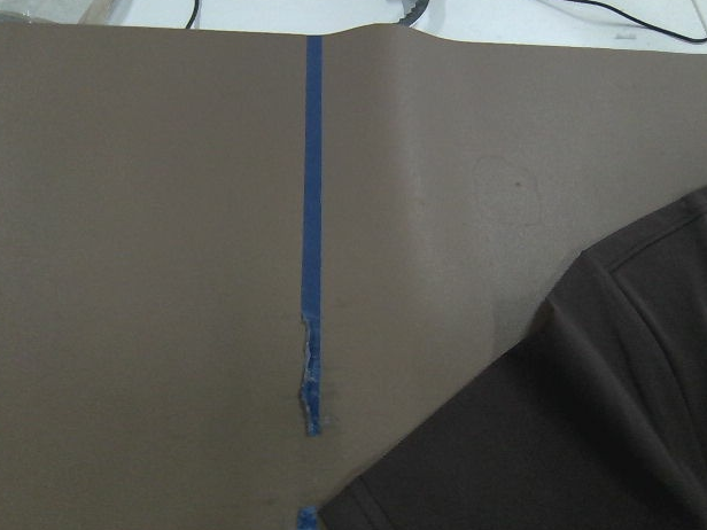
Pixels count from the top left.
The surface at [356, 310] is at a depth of 27.3 centimetres.
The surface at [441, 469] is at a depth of 24.2 centimetres.
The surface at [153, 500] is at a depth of 22.7 centimetres.
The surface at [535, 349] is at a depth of 27.0 centimetres.
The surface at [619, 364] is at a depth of 27.1 centimetres.
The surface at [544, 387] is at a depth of 26.2 centimetres.
